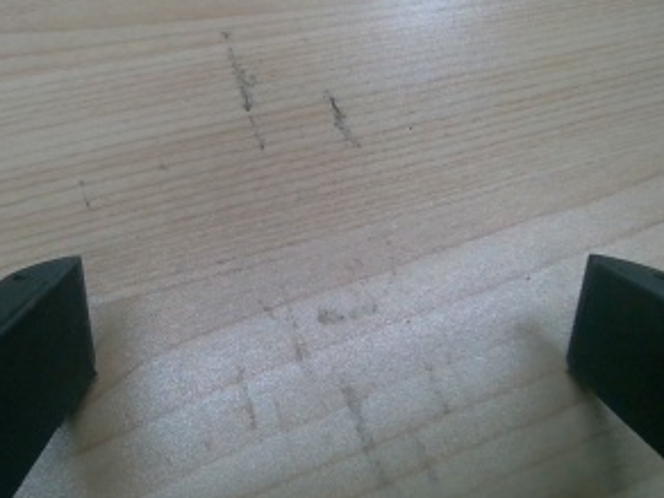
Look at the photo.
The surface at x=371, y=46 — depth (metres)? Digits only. 0.136
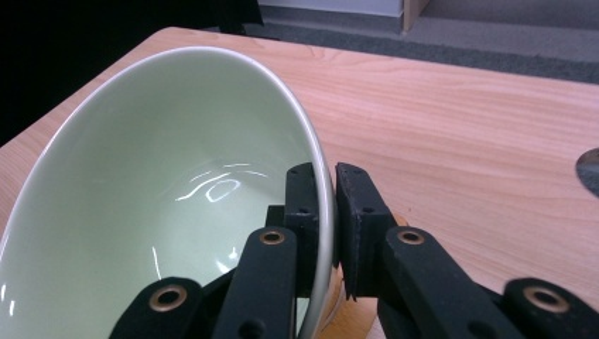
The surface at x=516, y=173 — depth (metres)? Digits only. 0.201
